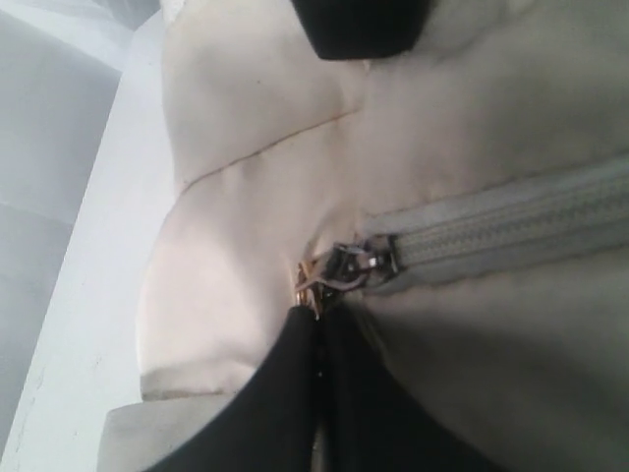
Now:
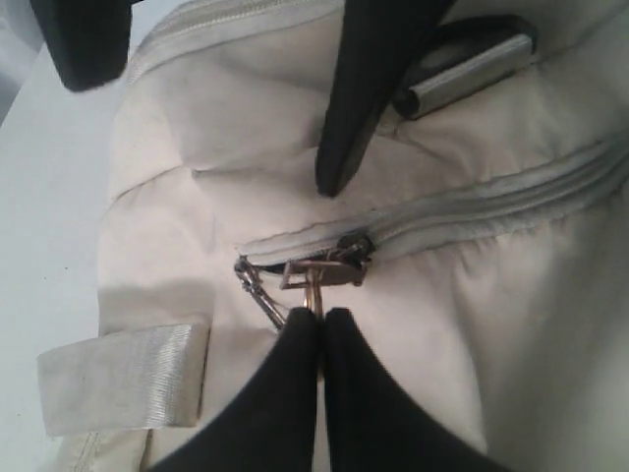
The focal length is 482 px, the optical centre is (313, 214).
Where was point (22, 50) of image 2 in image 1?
[124, 35]
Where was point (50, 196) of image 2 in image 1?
[157, 176]
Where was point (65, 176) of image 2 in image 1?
[168, 151]
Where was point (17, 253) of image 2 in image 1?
[131, 246]
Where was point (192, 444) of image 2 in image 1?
on the gripper
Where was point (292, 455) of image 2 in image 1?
on the gripper
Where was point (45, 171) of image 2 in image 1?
[151, 150]
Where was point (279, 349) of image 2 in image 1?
on the gripper
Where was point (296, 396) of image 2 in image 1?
on the gripper
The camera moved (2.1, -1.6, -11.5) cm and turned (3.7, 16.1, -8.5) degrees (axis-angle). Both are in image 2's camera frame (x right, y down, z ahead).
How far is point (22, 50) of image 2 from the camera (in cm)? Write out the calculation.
Same point in image 1: (124, 35)
Lens distortion: small
Without the rotation = (124, 35) rotated by (-3.7, -16.1, 8.5) degrees = (-16, 4)
Shift in y = 4 - 50 = -46 px
Pixels from centre = 4 - 214 = -210 px
Depth = (focal length * move down - pixels from centre * move ahead) / shift = (482 * (-1.6) - (-210) * (-11.5)) / (-46) = (-771.2 - 2415) / (-46) = -3186.2 / (-46) = 69.3 cm
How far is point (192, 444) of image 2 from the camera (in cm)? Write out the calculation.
Same point in image 1: it moves with the camera, so can't triangulate
Depth ~ 6.5 cm
